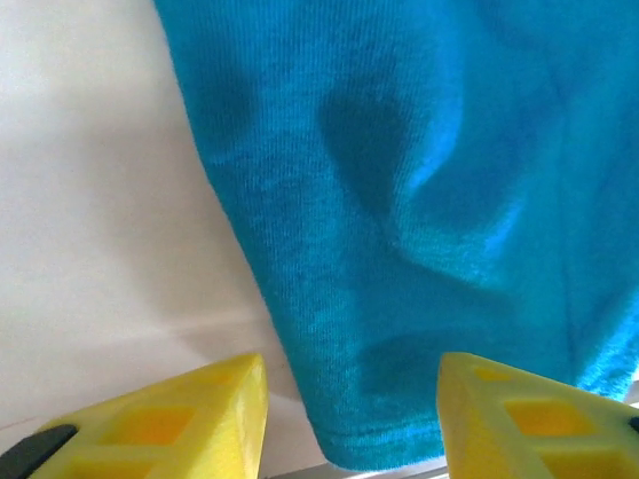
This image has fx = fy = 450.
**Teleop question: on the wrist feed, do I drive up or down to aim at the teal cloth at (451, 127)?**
Up

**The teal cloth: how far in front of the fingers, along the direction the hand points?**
1.1 centimetres

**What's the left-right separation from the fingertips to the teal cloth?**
Right by 1.8 centimetres

